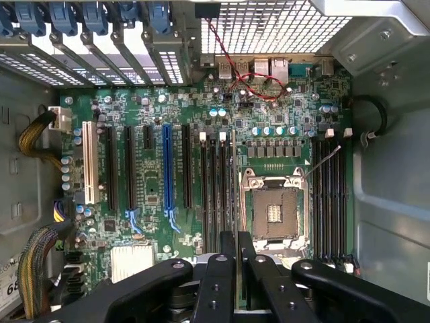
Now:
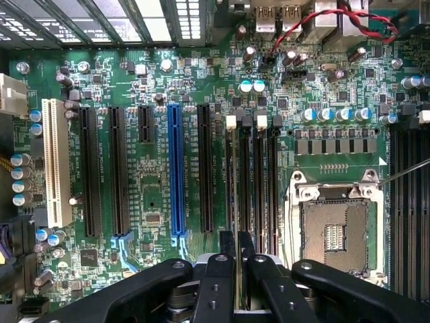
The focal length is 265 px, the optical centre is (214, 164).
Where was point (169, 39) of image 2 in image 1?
[163, 82]
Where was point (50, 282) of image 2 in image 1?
[84, 242]
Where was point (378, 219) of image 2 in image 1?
[304, 201]
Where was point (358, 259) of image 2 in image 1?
[290, 228]
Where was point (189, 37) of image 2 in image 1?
[176, 81]
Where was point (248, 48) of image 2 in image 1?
[215, 88]
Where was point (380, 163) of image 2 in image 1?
[305, 163]
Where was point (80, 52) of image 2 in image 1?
[106, 90]
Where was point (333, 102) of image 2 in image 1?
[273, 122]
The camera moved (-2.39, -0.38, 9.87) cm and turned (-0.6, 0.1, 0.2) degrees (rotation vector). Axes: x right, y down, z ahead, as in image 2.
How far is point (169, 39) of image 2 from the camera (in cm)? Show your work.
Same point in image 1: (163, 82)
Lens distortion: small
Without the rotation = (163, 82) rotated by (0.6, -0.1, -0.2) degrees = (162, 79)
Disparity in y = 79 − 39 = 40 px
Pixels from centre = 79 − 164 = -85 px
Depth = (focal length × move down − pixels from centre × move ahead) ÷ disparity = (265 × (-0.38) − (-85) × 9.87) ÷ 40 = (-100.7 − (-838.95)) ÷ 40 = 738.25 ÷ 40 = 18.5 cm
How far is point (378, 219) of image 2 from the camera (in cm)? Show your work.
Same point in image 1: (304, 201)
Lens distortion: small
Without the rotation = (304, 201) rotated by (0.6, -0.1, -0.2) degrees = (303, 198)
Disparity in x = 303 − 378 = -75 px
Pixels from centre = 303 − 214 = 89 px
Depth = (focal length × move right − pixels from centre × move ahead) ÷ disparity = (265 × (-2.39) − 89 × 9.87) ÷ (-75) = (-633.35 − 878.43) ÷ (-75) = -1511.78 ÷ (-75) = 20.2 cm
